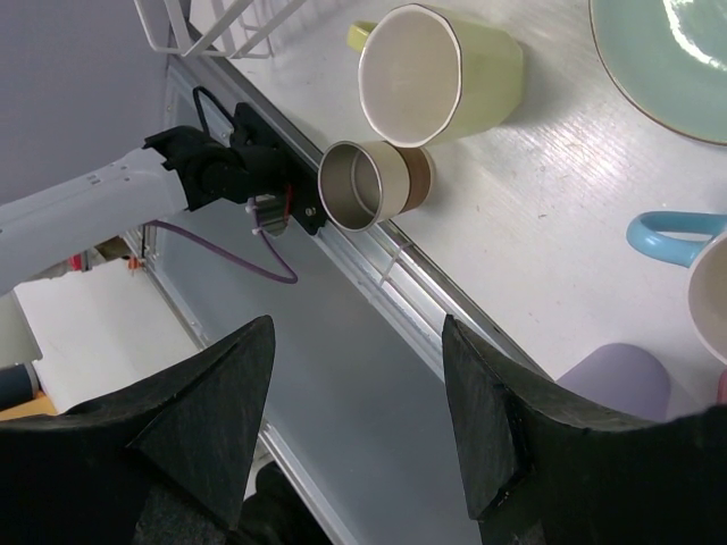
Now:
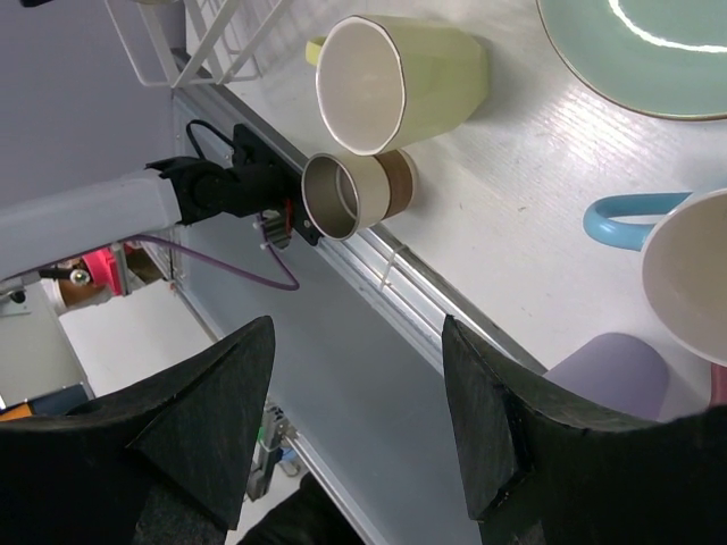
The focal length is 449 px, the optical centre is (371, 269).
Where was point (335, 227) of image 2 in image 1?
[349, 218]
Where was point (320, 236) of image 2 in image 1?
[324, 226]
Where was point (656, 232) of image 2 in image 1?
[709, 249]
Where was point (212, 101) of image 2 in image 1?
[214, 76]
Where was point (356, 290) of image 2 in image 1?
[353, 283]
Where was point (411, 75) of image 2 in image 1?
[467, 71]
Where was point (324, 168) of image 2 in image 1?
[342, 157]
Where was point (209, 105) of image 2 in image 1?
[209, 79]
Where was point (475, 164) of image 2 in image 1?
[498, 167]
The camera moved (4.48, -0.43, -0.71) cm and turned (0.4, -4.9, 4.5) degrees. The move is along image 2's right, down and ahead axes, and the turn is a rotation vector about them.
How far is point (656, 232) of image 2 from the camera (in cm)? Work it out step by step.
Same point in image 1: (709, 249)
Lens distortion: small
Without the rotation = (709, 249) rotated by (-0.4, 4.9, -4.5) degrees = (770, 221)
Parallax in x = 770 - 656 = 114 px
Pixels from centre = 770 - 371 = 399 px
Depth = (focal length * move right - pixels from centre * move ahead) / parallax = (449 * 4.48 - 399 * (-0.71)) / 114 = (2011.52 - (-283.29)) / 114 = 2294.81 / 114 = 20.1 cm
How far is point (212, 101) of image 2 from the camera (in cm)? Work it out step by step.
Same point in image 1: (214, 76)
Lens distortion: small
Without the rotation = (214, 76) rotated by (-0.4, 4.9, -4.5) degrees = (242, 96)
Parallax in x = 242 - 212 = 30 px
Pixels from centre = 242 - 371 = -129 px
Depth = (focal length * move right - pixels from centre * move ahead) / parallax = (449 * 4.48 - (-129) * (-0.71)) / 30 = (2011.52 - 91.59) / 30 = 1919.93 / 30 = 64.0 cm
